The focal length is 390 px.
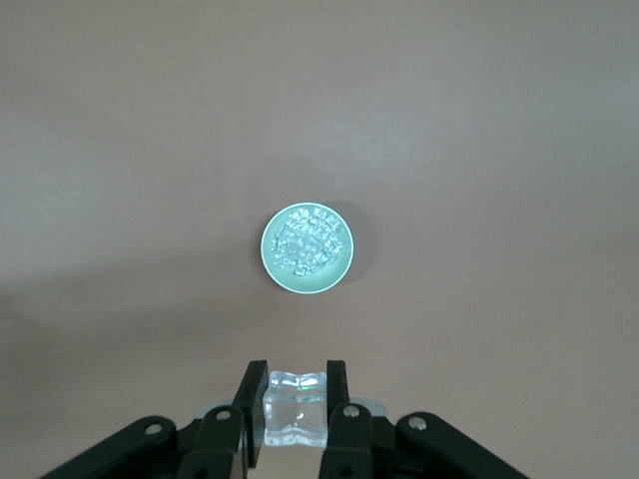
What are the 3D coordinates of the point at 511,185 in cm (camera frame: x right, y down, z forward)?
(30.3, -9.0, 61.4)

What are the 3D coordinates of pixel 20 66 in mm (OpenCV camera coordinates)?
(-444, -258, 565)

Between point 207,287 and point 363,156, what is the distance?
12.77 inches

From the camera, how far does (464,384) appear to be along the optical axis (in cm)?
65.7

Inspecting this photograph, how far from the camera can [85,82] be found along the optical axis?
1.874 ft

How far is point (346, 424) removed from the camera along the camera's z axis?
0.362 feet

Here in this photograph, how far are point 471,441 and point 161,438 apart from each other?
0.274 ft

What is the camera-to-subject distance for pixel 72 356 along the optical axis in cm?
62.7

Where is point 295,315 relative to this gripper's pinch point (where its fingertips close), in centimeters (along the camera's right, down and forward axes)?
(-3.3, 6.2, 46.6)

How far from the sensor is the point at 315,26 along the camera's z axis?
57.2 centimetres

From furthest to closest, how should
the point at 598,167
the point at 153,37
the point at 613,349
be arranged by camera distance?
the point at 613,349
the point at 598,167
the point at 153,37

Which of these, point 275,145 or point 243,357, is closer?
point 275,145

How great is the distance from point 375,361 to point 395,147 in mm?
352

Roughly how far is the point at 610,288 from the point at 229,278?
63.4 cm

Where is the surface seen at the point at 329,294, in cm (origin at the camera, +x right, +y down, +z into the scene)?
(1.3, 8.7, 62.7)

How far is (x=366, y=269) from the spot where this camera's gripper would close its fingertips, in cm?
46.7

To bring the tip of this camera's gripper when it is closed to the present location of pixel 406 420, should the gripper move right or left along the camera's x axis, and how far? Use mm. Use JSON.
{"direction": "right", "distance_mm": 35}

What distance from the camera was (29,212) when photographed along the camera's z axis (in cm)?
59.3

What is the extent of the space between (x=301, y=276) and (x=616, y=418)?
615 millimetres

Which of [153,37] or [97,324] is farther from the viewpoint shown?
[97,324]

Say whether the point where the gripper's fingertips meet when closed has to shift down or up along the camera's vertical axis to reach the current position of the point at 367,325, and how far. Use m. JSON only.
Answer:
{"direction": "down", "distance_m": 0.080}

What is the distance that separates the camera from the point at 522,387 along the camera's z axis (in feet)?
2.171

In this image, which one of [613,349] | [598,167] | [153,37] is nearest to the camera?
[153,37]

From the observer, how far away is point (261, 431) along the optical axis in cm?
13.8

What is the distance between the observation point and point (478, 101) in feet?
1.951

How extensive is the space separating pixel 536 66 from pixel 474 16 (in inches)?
4.84

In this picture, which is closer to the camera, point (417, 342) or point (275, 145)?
point (275, 145)
